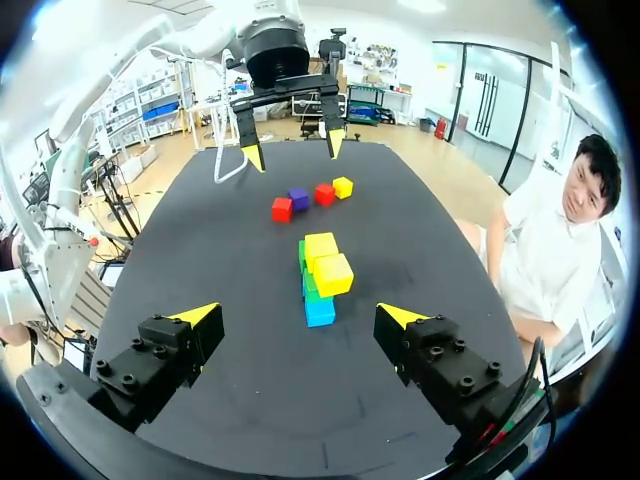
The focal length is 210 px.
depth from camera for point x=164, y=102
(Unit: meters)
approx. 2.878 metres

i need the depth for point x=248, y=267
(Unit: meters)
approx. 0.301 metres

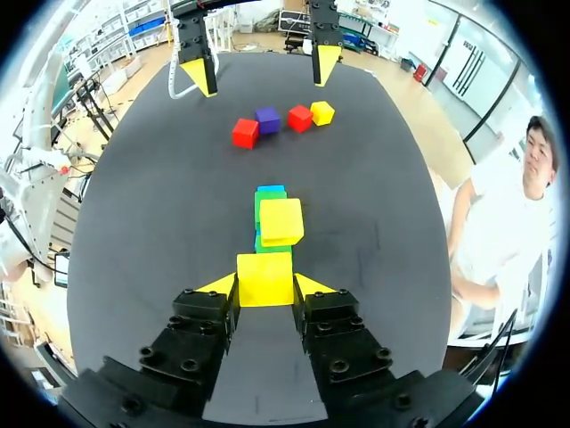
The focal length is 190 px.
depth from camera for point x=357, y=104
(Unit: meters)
approx. 0.342 metres

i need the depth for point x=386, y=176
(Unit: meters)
approx. 0.269 metres

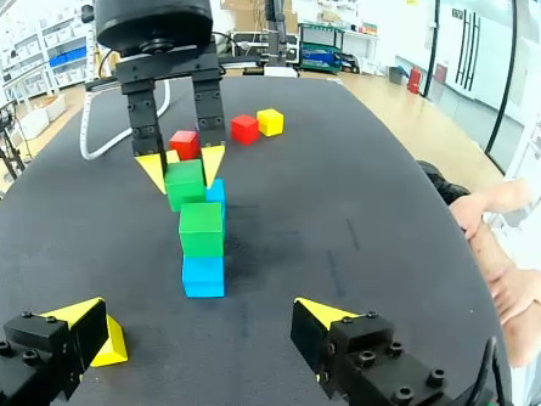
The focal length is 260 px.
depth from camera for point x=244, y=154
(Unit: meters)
approx. 0.344 metres

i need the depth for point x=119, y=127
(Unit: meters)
approx. 0.394 metres

